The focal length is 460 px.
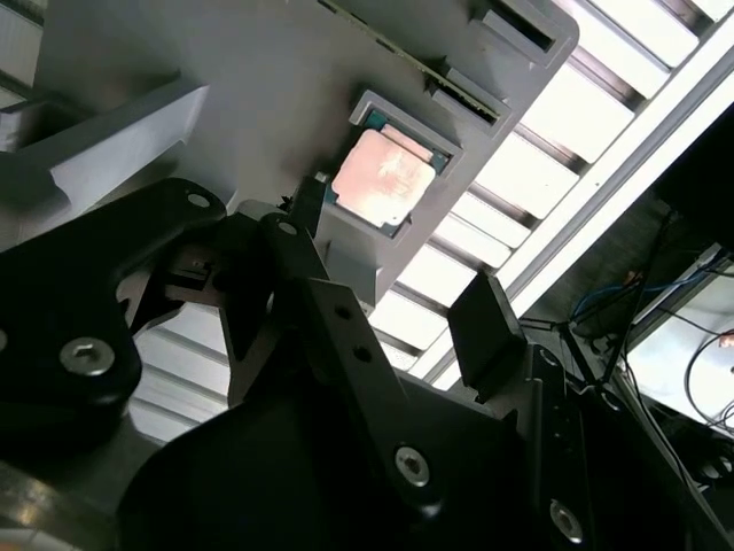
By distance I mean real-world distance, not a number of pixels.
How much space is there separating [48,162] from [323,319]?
9.8 centimetres

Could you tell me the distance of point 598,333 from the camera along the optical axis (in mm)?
1325

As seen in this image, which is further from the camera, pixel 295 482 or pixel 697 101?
pixel 697 101

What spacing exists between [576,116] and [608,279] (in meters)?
1.202

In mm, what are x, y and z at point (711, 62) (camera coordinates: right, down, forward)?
(168, -102, 218)

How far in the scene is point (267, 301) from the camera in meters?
0.103

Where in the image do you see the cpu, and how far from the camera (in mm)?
[384, 177], 231 mm

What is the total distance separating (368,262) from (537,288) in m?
0.110

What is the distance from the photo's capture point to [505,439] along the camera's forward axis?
8.7cm

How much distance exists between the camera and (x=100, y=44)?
21.6 centimetres

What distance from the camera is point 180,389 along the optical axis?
35.0cm

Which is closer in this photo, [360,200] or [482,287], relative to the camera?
[482,287]

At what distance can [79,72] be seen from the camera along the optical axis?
0.733 feet

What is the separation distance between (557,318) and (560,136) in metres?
1.241

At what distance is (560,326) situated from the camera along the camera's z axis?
122.0 cm

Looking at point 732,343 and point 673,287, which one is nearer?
point 673,287

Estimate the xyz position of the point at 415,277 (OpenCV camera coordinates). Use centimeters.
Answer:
(3.2, 0.2, 28.9)

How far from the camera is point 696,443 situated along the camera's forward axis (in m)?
1.575
